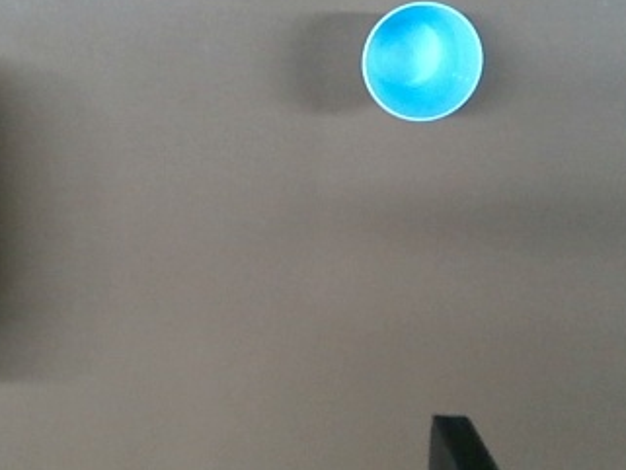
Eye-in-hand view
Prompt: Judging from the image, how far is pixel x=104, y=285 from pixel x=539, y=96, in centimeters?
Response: 38cm

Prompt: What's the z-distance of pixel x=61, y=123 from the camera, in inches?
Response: 23in

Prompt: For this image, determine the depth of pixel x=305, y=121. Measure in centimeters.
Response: 58cm

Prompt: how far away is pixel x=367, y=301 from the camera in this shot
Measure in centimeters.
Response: 63cm

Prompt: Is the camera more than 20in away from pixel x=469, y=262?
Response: yep

